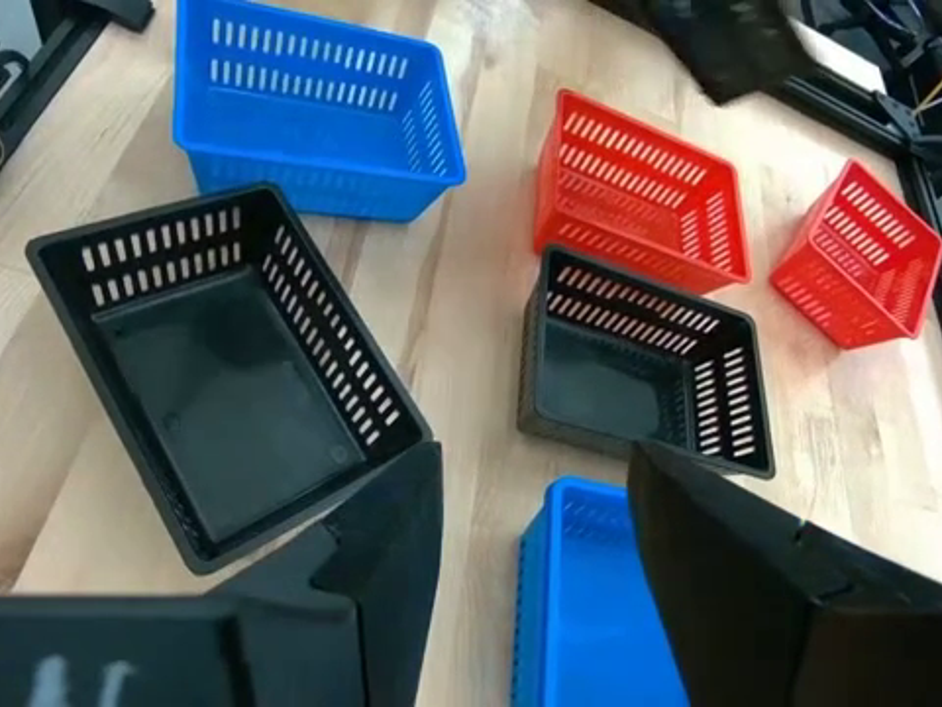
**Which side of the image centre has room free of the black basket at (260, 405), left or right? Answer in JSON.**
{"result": "right"}

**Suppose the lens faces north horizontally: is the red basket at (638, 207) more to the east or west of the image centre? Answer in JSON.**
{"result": "east"}

